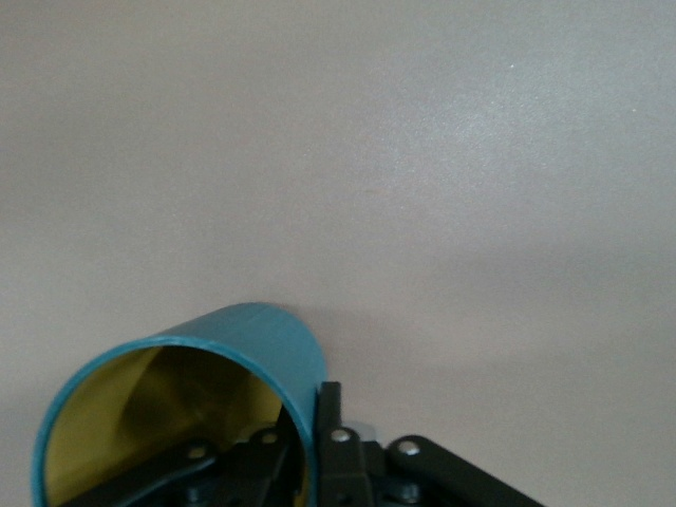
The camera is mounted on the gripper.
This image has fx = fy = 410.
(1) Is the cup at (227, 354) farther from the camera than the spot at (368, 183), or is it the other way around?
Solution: the spot at (368, 183)
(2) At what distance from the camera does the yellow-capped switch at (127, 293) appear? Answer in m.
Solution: yellow-capped switch not visible
